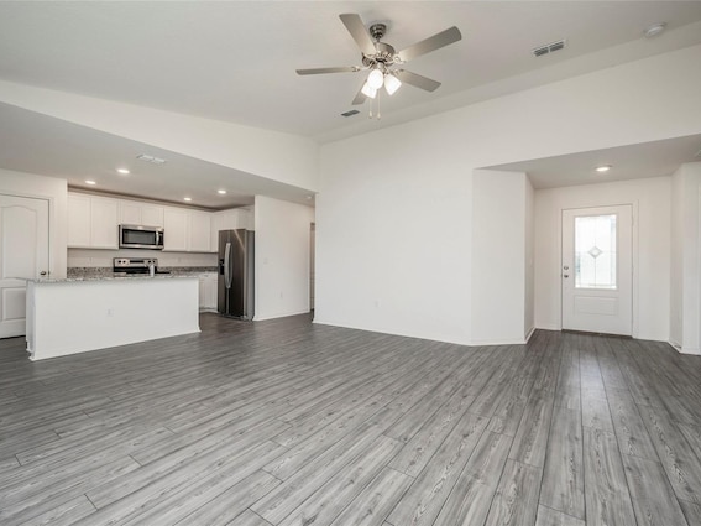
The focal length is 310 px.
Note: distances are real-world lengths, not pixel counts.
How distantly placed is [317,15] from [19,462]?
3.69 metres

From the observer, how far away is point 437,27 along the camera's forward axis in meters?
2.76

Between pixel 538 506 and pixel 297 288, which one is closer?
pixel 538 506

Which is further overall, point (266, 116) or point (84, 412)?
point (266, 116)

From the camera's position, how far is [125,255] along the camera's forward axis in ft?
23.0

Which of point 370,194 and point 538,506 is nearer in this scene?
point 538,506

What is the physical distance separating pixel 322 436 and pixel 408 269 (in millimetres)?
3280

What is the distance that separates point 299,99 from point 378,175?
183 centimetres

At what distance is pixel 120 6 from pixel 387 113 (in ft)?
10.4

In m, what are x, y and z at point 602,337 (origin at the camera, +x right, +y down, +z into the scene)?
(3.97, 1.16, 4.77)

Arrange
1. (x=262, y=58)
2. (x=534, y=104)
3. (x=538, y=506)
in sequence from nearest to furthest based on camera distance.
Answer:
1. (x=538, y=506)
2. (x=262, y=58)
3. (x=534, y=104)

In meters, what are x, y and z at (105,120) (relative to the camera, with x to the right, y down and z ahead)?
(-2.68, -1.56, 3.55)

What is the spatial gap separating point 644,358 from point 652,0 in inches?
147

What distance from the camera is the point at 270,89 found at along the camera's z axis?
373 cm

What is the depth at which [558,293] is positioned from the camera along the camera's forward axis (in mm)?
5293

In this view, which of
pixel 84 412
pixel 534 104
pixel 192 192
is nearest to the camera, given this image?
pixel 84 412

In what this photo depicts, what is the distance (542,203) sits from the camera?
545cm

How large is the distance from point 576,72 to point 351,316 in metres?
4.63

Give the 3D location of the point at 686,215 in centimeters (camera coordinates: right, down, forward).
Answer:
(438, -61, 390)

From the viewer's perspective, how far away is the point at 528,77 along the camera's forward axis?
362 cm

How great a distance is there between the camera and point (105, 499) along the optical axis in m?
1.60

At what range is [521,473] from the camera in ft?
5.66

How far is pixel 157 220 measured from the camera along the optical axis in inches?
283
